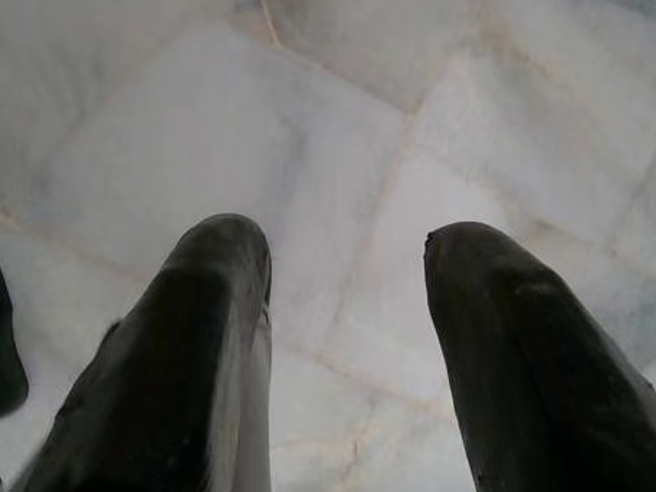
depth to the spot at pixel (x=525, y=347): 65 millimetres
depth at the spot at pixel (x=91, y=268): 619 millimetres
the spot at pixel (x=356, y=416) observed depth: 678 millimetres
range to the spot at pixel (x=600, y=269): 702 millimetres
